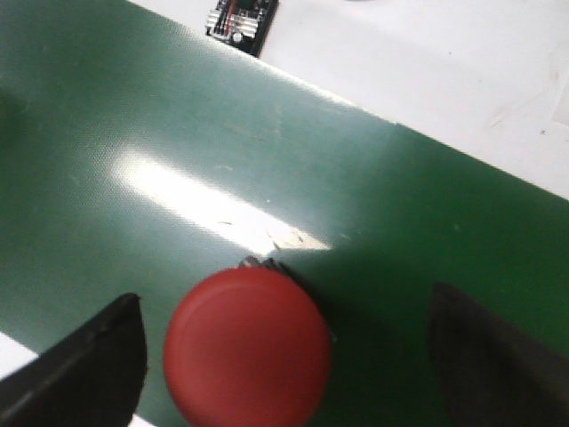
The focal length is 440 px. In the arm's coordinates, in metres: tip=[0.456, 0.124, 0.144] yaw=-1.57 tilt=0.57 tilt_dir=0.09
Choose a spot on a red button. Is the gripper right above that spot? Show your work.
Red button: pixel (247, 348)
Going straight down, the gripper lands at: (292, 323)
Gap right in the picture: about -0.010 m
Gap up in the picture: about -0.004 m
Picture right, in the arm's axes = (cos(yaw), sin(yaw)) = (cos(-1.57), sin(-1.57)) = (0.001, -1.000)
Picture up, in the arm's axes = (-sin(yaw), cos(yaw)) = (1.000, 0.001)
Move = gap right * picture right + gap up * picture up = -0.010 * (0.001, -1.000) + (-0.004) * (1.000, 0.001) = (-0.004, 0.010) m
Goal = tip + move = (0.456, 0.124) + (-0.004, 0.010) = (0.452, 0.134) m
Distance to move = sqrt((-0.004)^2 + 0.010^2) = 0.011 m
Lined up (within 0.02 m)? 0.011 < 0.02, so yes
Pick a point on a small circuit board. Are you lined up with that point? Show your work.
Small circuit board: pixel (242, 18)
Going straight down, the gripper lands at: (292, 323)
Gap right in the picture: about -0.031 m
Gap up in the picture: about 0.166 m
Picture right, in the arm's axes = (cos(yaw), sin(yaw)) = (cos(-1.57), sin(-1.57)) = (0.001, -1.000)
Picture up, in the arm's axes = (-sin(yaw), cos(yaw)) = (1.000, 0.001)
Move = gap right * picture right + gap up * picture up = -0.031 * (0.001, -1.000) + 0.166 * (1.000, 0.001) = (0.166, 0.031) m
Goal = tip + move = (0.456, 0.124) + (0.166, 0.031) = (0.622, 0.155) m
Distance to move = sqrt(0.166^2 + 0.031^2) = 0.169 m
Lined up (within 0.02 m)? 0.169 >= 0.02, so no
